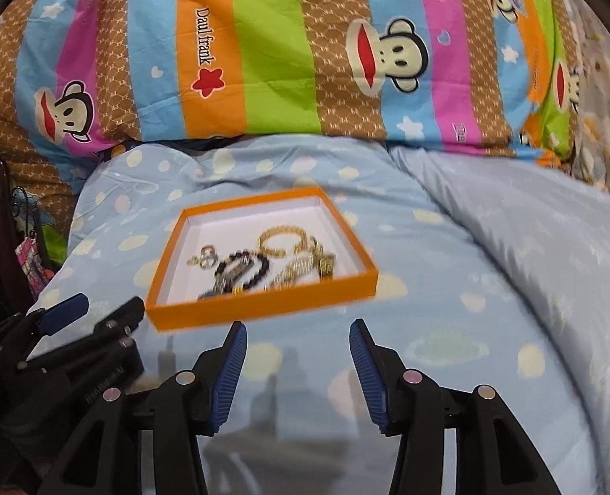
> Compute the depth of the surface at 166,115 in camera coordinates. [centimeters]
45.7
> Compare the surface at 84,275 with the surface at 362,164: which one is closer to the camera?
surface at 84,275
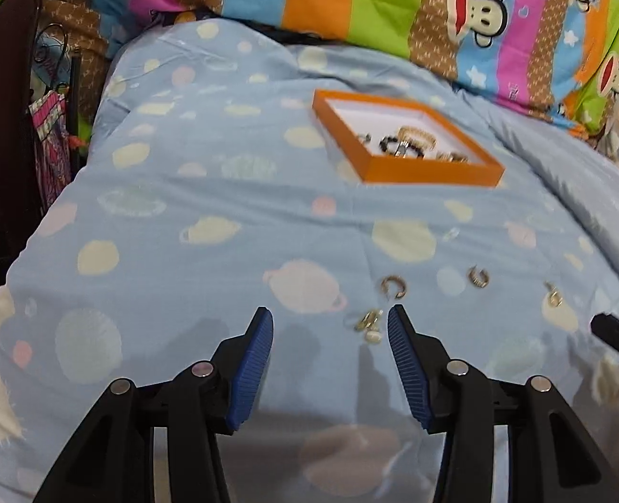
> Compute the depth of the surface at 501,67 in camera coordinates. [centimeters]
54.4
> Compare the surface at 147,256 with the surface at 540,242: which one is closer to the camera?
surface at 147,256
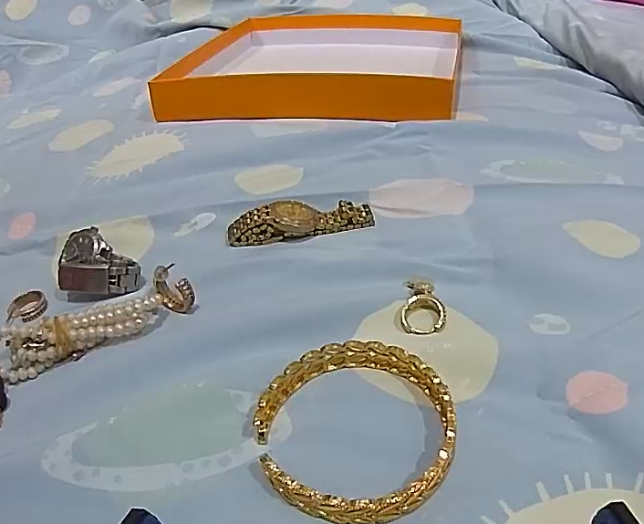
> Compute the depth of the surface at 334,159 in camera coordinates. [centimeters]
30.0
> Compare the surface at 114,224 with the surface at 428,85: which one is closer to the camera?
surface at 114,224
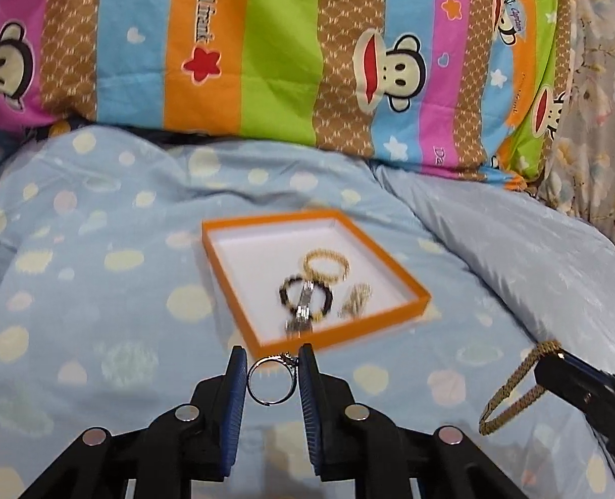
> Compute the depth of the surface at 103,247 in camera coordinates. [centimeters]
33.8
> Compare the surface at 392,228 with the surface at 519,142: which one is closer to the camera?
surface at 392,228
